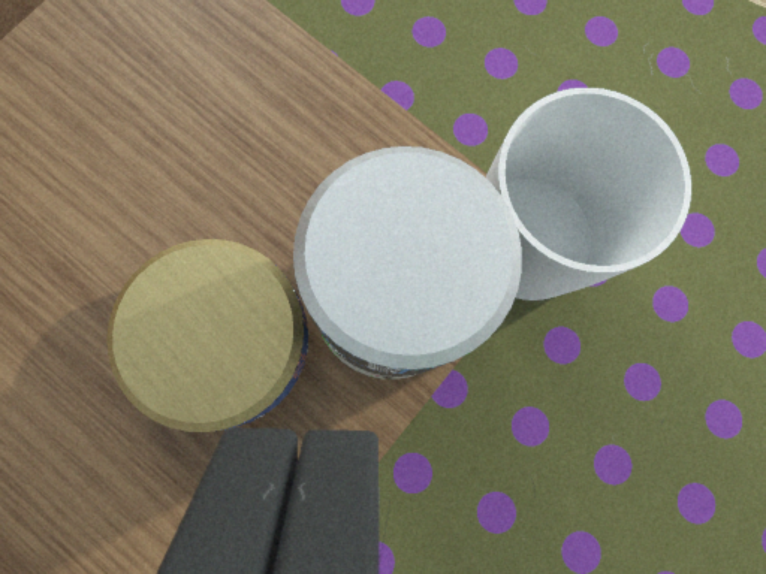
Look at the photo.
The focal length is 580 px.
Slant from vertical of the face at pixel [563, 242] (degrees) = 90
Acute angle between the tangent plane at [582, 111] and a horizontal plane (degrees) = 89
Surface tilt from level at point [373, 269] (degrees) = 0
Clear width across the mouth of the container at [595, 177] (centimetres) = 7
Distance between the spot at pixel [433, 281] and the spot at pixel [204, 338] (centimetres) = 12
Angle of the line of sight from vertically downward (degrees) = 11
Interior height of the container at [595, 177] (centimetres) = 8
